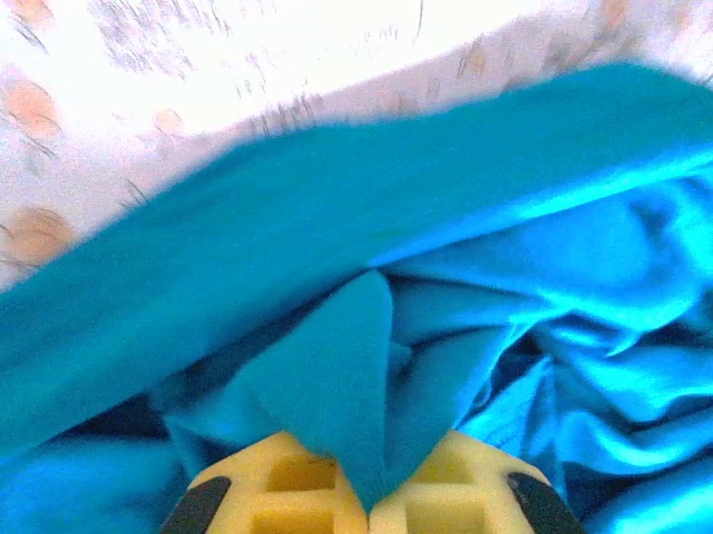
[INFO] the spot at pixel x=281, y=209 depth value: 142 millimeters
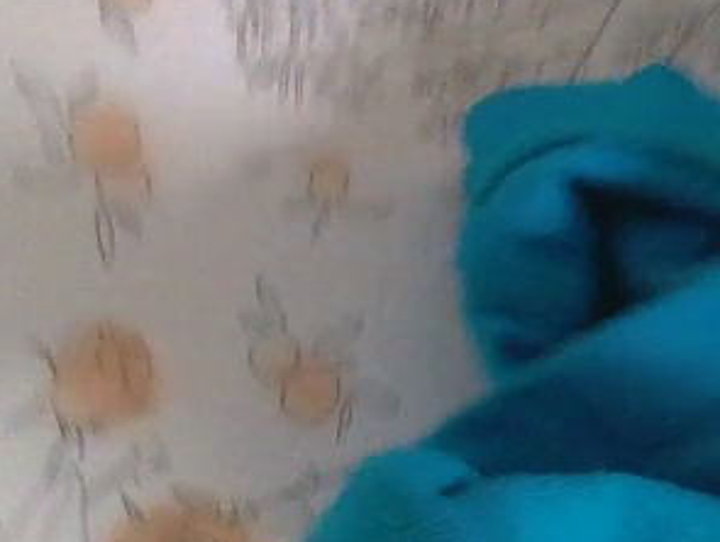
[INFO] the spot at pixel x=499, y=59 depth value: 208 millimeters
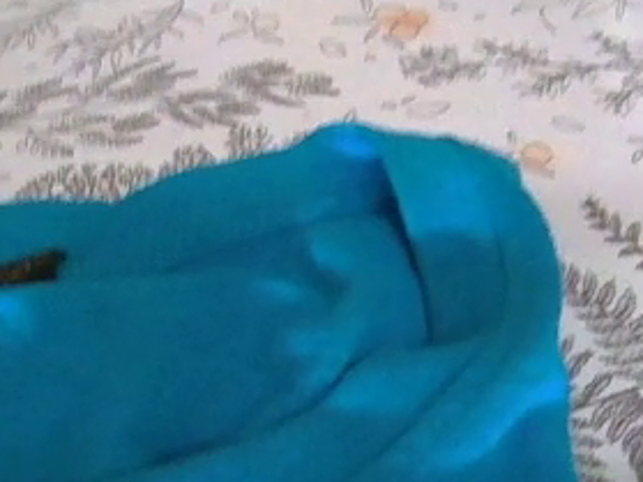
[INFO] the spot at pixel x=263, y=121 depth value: 242 millimeters
